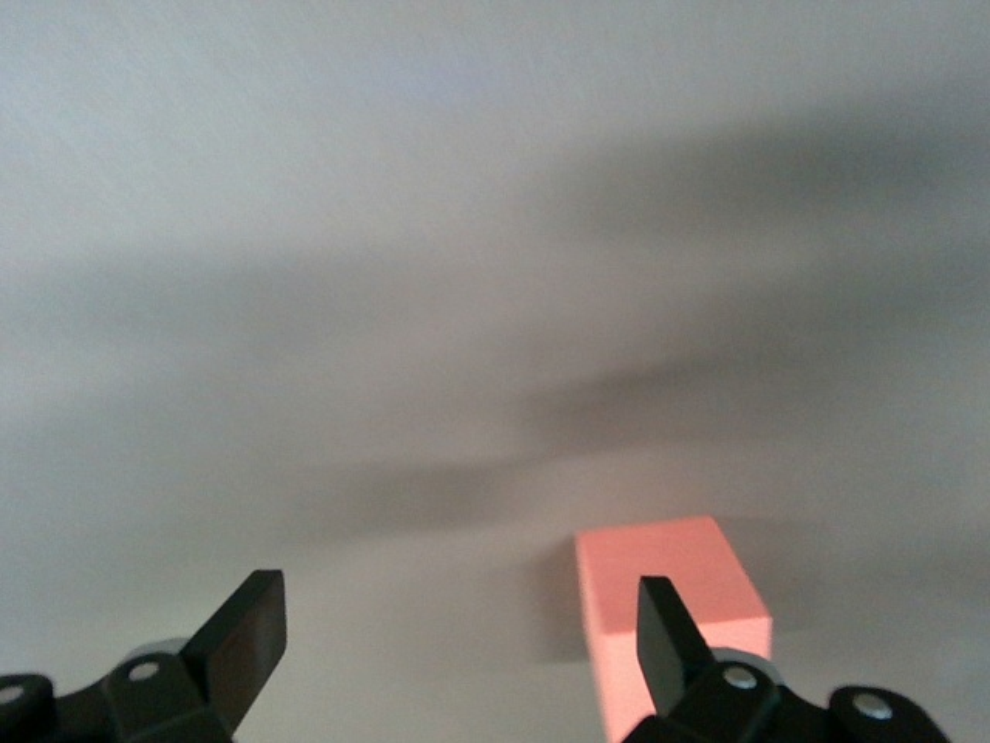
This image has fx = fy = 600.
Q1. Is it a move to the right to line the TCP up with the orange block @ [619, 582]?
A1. Yes.

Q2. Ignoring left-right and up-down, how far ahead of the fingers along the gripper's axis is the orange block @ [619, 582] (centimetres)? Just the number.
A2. 5.7

